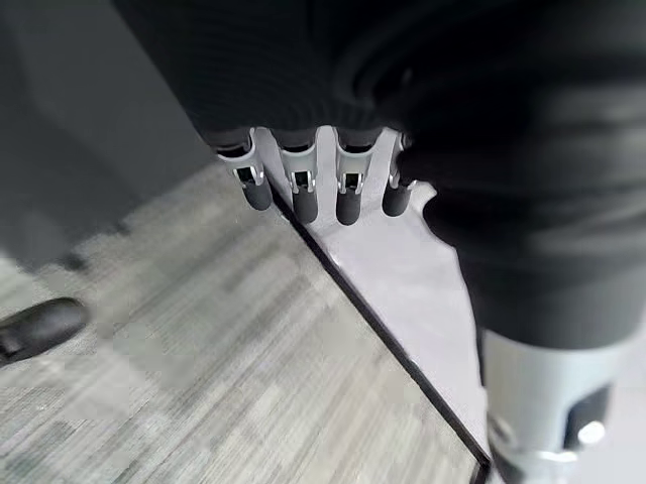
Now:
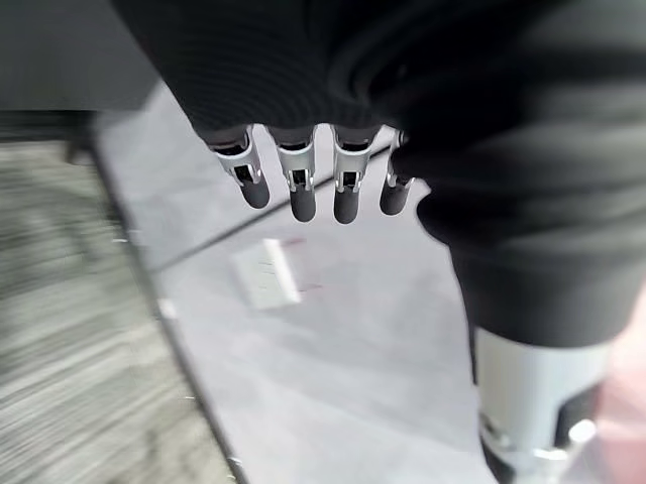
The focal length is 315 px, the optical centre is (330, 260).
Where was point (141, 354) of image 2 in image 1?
[328, 297]
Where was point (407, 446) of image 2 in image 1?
hidden
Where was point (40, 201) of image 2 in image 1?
[236, 205]
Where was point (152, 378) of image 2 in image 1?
[339, 312]
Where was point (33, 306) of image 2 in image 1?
[261, 280]
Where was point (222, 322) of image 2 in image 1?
[394, 258]
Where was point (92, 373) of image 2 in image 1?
[307, 316]
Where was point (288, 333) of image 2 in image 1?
hidden
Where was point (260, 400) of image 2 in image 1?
[437, 306]
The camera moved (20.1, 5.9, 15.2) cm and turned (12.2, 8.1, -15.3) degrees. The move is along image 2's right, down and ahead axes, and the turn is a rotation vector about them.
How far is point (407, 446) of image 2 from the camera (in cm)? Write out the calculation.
Same point in image 1: hidden, so can't triangulate
Depth ≈ 35.5 cm
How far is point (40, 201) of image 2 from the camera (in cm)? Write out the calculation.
Same point in image 1: (236, 205)
Lens distortion: small
Without the rotation = (236, 205) rotated by (-12.2, -8.1, 15.3) degrees = (198, 241)
Shift in x = 198 − 40 = 158 px
Pixels from centre = 198 − 330 = -132 px
Depth = (focal length × move right − pixels from centre × move ahead) ÷ shift = (315 × 20.1 − (-132) × 15.2) ÷ 158 = (6331.5 − (-2006.4)) ÷ 158 = 8337.9 ÷ 158 = 52.8 cm
